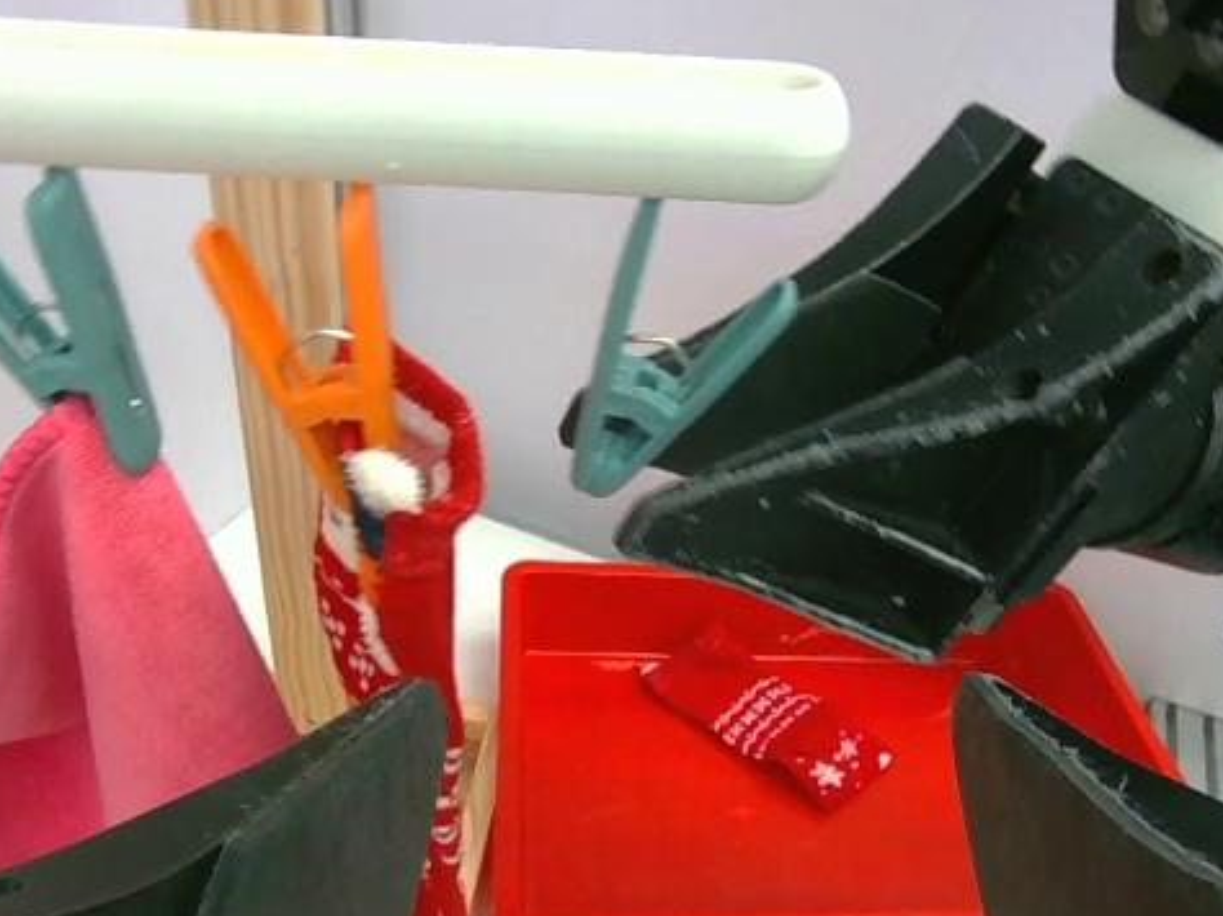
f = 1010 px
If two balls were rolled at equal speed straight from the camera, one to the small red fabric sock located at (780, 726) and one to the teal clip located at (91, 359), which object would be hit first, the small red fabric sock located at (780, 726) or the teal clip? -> The teal clip
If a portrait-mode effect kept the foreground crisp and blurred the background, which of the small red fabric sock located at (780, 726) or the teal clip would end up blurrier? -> The small red fabric sock
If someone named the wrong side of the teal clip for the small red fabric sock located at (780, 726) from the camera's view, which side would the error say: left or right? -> Left
